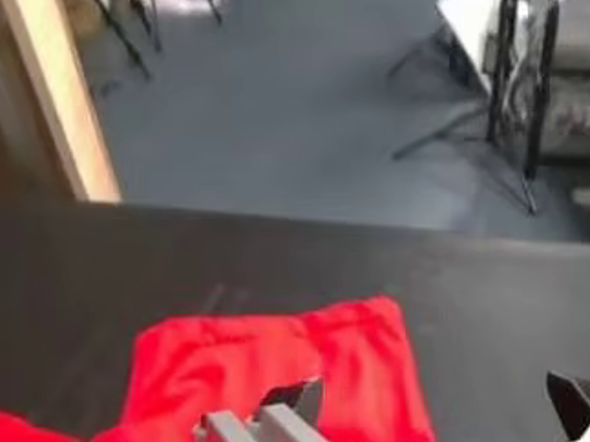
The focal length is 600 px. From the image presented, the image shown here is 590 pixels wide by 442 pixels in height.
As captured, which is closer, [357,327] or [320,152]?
[357,327]

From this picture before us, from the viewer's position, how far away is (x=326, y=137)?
8.359 ft

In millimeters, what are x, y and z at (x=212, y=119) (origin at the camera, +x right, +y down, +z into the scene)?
(-347, -444, 2792)

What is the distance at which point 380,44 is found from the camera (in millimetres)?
3624

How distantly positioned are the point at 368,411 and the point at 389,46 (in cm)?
355.8

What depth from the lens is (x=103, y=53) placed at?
11.984 ft

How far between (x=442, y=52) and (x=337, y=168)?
1555 millimetres

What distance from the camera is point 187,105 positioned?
2.952 metres

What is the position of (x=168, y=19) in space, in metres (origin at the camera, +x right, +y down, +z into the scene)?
(-0.798, -1.315, 4.213)

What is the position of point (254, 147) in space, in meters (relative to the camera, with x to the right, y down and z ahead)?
(-0.151, -0.297, 2.527)

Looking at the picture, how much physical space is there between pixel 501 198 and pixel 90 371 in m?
1.873

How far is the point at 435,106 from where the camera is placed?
276.2cm

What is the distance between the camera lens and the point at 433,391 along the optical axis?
0.990ft

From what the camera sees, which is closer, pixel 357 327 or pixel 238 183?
pixel 357 327

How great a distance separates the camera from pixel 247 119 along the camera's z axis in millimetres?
2771

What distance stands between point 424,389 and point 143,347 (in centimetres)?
15.2

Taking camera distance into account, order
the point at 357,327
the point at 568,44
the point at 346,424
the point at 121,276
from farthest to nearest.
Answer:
the point at 568,44, the point at 121,276, the point at 357,327, the point at 346,424

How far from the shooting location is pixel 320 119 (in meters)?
2.722

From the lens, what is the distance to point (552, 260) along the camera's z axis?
386mm

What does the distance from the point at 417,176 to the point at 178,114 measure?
1.213 m

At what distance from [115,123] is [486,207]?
168.3 cm

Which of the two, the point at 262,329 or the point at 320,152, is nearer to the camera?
the point at 262,329

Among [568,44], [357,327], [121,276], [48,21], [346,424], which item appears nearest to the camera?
[346,424]
